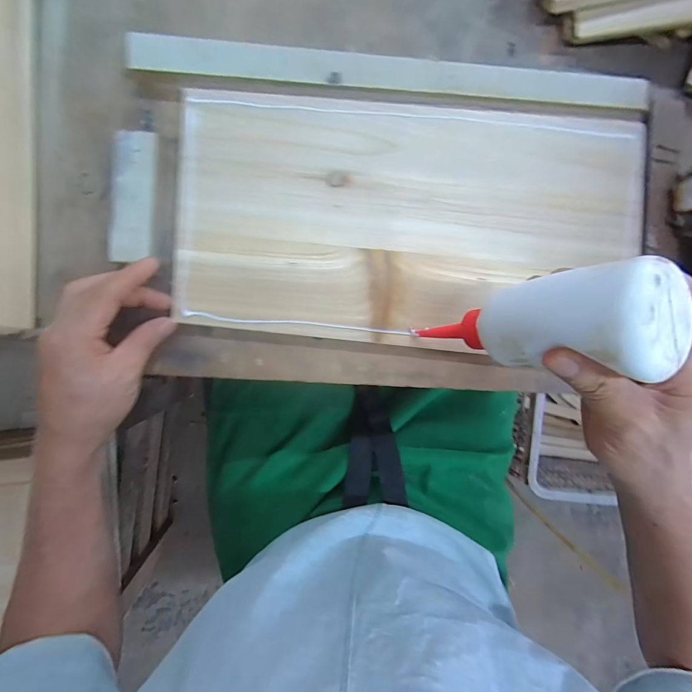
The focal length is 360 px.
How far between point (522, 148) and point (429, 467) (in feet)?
1.084

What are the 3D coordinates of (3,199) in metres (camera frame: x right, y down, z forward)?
(-0.269, -0.115, 0.282)

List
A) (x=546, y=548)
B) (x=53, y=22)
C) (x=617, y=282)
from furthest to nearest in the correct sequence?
(x=546, y=548), (x=53, y=22), (x=617, y=282)

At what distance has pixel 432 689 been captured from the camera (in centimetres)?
17.7

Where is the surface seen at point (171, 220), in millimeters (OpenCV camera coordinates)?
(-146, -105, 301)

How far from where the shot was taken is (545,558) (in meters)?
1.102

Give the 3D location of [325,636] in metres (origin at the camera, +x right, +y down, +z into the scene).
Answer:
(-0.012, 0.165, 0.204)

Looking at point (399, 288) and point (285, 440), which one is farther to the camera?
point (285, 440)

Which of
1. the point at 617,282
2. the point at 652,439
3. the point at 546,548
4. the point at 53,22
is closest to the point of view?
the point at 617,282

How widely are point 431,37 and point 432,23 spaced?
0.039ft

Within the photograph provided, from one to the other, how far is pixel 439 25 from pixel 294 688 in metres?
0.508

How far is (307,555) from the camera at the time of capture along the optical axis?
0.270 meters

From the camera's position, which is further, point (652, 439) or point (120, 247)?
point (120, 247)

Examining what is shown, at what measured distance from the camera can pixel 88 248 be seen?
299 millimetres

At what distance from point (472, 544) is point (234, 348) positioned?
286 millimetres

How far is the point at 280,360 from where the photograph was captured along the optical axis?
0.319 metres

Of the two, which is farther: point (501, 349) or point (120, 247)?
point (120, 247)

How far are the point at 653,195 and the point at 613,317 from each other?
0.934 ft

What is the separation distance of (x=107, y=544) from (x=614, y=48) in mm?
666

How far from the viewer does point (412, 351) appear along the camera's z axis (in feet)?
1.066

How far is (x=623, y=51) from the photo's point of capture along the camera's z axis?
14.33 inches

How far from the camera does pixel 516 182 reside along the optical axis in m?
0.333

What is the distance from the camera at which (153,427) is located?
2.558 feet
